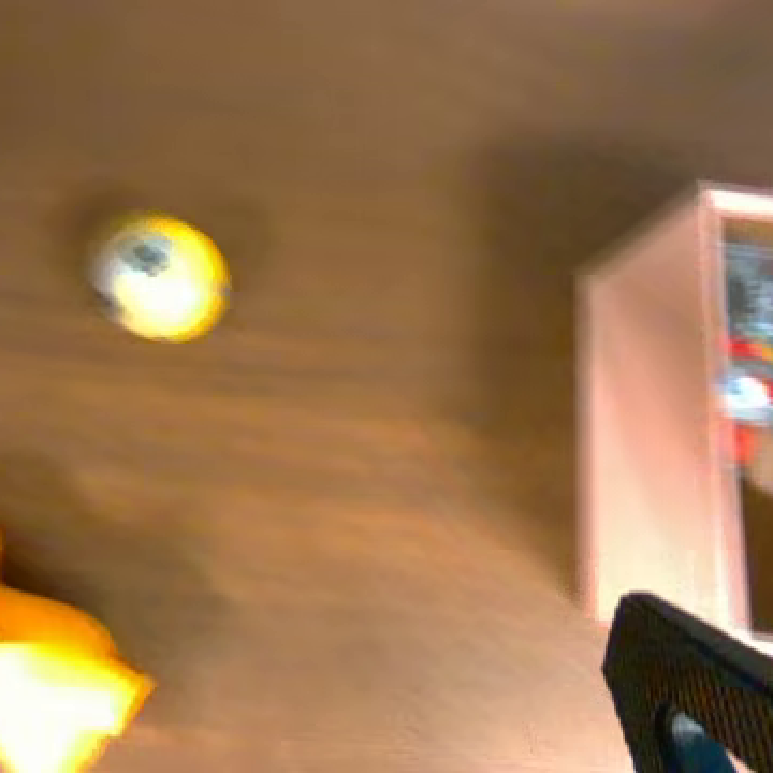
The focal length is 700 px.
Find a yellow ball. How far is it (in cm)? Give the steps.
Position in the image: (159, 271)
Edge pixels: (131, 331), (192, 228)
Span in the image = √((192 - 131)² + (331 - 228)²) = 120 px
True span ≈ 5.7 cm
Distance = focal length × true span / span in the image = 700 × 5.7 / 120 = 33.2 cm
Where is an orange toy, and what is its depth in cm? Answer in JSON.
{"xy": [46, 698], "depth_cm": 26.3}
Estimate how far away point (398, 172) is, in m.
0.404
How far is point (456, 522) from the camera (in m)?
0.360
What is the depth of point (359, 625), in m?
0.344
